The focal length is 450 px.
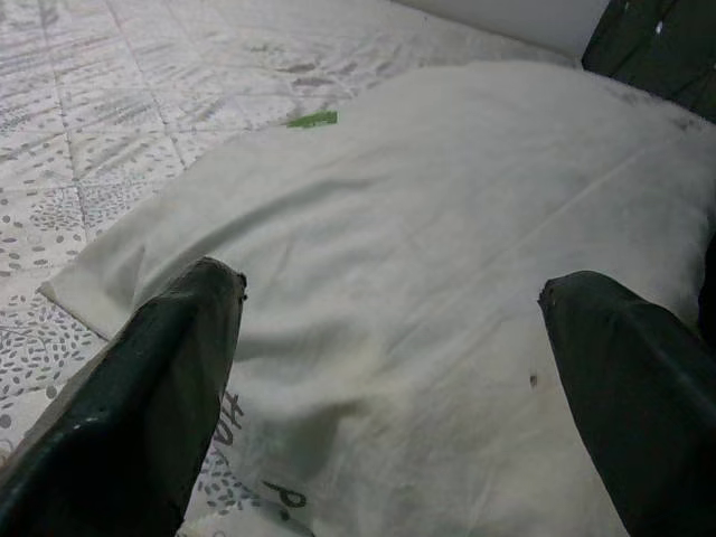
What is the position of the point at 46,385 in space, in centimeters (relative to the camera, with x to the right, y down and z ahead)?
(-18.0, 6.9, 26.2)

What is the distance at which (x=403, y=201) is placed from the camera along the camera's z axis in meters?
0.222

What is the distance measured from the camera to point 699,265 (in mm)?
264

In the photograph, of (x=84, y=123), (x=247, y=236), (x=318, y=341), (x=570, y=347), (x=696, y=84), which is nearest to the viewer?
(x=570, y=347)

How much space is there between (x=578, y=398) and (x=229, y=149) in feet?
0.862

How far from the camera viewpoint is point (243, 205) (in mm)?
242

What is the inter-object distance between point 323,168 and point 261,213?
0.041 m

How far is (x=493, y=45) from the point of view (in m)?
1.073

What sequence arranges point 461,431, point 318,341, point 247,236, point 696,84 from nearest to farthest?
1. point 461,431
2. point 318,341
3. point 247,236
4. point 696,84

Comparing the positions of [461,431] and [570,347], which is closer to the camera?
[570,347]

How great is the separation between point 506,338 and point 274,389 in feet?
0.325

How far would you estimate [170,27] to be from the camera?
2.343 ft

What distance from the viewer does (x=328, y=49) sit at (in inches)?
31.51

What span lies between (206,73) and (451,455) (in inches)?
24.19

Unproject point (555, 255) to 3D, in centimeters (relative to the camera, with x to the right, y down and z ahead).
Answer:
(9.0, -0.4, 21.0)

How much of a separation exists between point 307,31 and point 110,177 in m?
0.574

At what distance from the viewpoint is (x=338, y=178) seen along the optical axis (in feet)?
0.772

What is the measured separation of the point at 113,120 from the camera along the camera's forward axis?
48.3 cm

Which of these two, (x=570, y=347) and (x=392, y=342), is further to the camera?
(x=392, y=342)

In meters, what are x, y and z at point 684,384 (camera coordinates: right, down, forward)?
(0.044, 0.016, 0.062)

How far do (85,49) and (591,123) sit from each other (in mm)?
615

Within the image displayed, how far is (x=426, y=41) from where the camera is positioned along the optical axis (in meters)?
0.970

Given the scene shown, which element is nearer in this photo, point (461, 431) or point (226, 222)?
point (461, 431)
